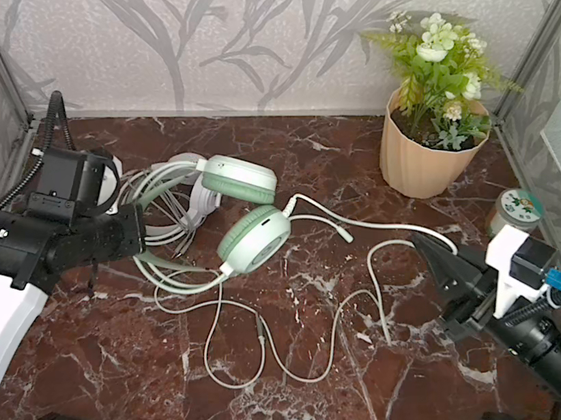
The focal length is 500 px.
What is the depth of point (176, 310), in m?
0.919
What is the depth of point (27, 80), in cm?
118.8
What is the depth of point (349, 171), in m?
1.131
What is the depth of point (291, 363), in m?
0.864
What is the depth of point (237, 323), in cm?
90.4
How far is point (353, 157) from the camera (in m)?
1.161
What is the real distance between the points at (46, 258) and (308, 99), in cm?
89.0
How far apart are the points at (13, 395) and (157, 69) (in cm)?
71.9
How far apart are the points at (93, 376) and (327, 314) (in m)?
0.420
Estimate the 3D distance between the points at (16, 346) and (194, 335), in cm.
47.8
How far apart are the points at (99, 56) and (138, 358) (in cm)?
65.9
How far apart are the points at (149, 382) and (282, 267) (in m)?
0.316
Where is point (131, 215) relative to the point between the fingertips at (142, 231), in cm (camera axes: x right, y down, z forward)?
0.7, -3.5, -10.2
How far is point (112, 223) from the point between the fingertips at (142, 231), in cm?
11.7
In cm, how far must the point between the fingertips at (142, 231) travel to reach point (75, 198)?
20.9
